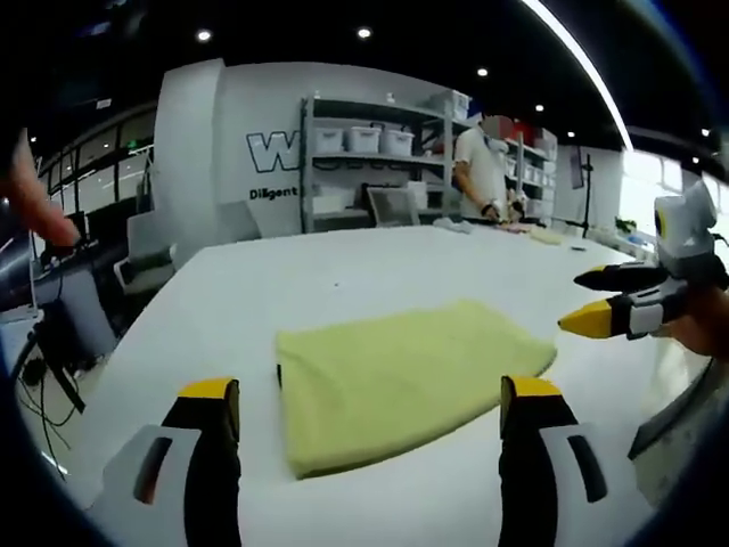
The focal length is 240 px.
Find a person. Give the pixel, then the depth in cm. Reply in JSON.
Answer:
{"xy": [481, 171], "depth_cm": 136.3}

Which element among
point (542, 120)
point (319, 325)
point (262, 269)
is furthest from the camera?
point (542, 120)

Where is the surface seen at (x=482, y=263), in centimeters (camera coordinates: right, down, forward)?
(33.8, -2.7, 67.4)

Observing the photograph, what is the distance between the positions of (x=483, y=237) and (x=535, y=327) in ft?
2.57

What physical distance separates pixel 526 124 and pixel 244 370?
5.47 metres

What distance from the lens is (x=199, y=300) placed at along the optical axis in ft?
1.44

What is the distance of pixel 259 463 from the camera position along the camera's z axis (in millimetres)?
150

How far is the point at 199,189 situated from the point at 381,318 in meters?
2.33

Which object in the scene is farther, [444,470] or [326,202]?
[326,202]

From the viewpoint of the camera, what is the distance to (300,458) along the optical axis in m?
0.16

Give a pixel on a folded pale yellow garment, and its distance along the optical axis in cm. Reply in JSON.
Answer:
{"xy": [401, 373], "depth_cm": 27.4}

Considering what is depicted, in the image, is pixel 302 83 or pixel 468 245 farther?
pixel 302 83

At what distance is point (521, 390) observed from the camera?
81 mm

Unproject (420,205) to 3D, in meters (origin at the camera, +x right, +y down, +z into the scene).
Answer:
(0.544, -0.719, 2.488)

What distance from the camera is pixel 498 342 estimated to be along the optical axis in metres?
0.31

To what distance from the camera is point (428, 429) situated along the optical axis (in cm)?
19.4

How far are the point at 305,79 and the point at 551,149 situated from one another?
462.4cm

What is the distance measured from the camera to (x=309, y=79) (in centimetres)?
202.8

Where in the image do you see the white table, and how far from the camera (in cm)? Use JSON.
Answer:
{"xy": [308, 285], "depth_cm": 52.5}

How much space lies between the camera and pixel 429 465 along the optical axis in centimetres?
15.7
